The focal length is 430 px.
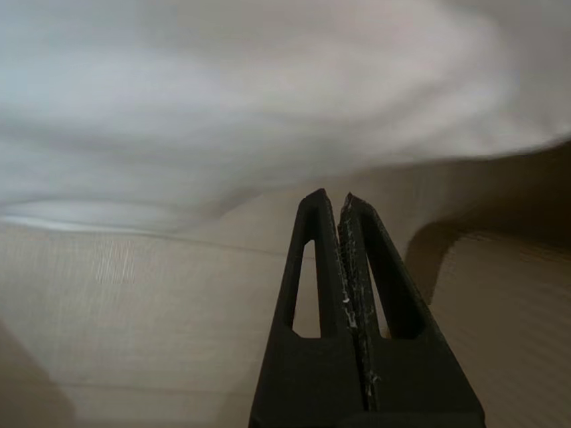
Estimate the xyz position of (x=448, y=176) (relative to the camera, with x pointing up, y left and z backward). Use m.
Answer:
(0.055, -0.237, -0.621)

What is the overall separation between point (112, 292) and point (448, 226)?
1.540 feet

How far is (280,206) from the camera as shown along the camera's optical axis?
1.843 feet

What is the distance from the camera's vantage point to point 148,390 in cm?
59.5

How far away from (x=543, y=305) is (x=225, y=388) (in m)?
0.440

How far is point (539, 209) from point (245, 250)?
46.3 centimetres

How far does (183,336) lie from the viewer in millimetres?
587

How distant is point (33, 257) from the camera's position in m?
0.517

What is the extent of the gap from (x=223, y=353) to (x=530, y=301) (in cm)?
40.1

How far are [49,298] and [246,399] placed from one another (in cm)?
30.0

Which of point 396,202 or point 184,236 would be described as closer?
point 184,236

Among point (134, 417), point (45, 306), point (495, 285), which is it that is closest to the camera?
point (495, 285)

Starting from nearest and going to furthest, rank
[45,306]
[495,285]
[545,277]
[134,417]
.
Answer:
[545,277] → [495,285] → [45,306] → [134,417]

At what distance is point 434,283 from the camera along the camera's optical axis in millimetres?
541

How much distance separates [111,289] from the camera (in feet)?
1.789

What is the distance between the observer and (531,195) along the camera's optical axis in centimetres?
65.6

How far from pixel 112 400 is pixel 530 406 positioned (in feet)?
1.653

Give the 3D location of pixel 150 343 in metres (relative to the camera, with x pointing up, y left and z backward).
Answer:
(-0.171, 0.177, -0.578)

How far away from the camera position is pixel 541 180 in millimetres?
658

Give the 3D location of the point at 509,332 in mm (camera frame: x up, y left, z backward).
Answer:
(-114, -217, -405)

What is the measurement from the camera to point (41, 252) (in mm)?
517
